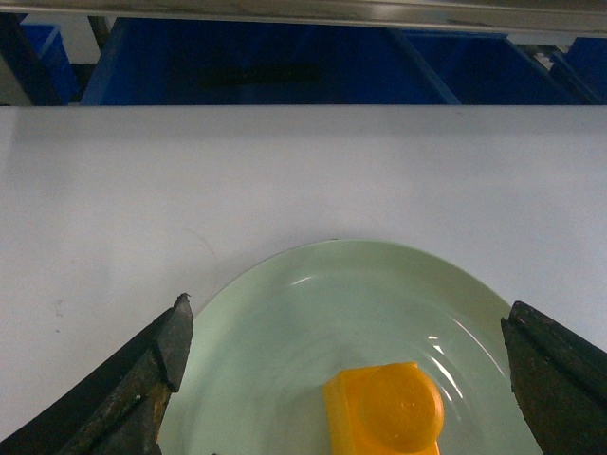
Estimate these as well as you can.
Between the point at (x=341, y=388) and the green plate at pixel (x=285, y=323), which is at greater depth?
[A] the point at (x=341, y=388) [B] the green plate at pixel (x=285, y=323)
B
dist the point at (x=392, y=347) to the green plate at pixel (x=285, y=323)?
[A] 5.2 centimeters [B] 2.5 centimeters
A
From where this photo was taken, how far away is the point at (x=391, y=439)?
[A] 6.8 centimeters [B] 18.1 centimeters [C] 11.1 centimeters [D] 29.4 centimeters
C
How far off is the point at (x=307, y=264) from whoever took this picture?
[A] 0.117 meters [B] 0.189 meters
B
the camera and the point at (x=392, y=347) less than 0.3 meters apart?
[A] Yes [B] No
A
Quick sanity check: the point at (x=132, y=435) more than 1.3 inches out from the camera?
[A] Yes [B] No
A
